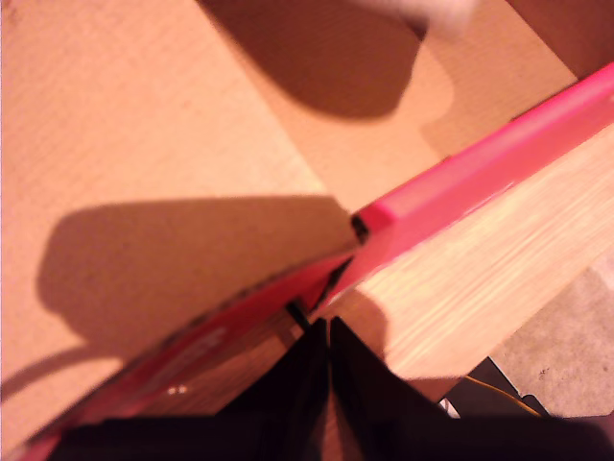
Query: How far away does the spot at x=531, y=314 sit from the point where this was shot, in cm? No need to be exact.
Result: 20 cm
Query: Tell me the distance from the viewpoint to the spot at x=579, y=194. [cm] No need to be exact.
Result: 23 cm
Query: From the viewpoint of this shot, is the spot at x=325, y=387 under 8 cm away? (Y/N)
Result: N
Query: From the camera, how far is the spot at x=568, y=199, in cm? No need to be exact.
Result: 22 cm
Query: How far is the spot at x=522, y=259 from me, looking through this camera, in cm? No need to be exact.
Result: 21 cm
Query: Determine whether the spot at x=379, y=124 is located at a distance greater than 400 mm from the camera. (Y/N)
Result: N
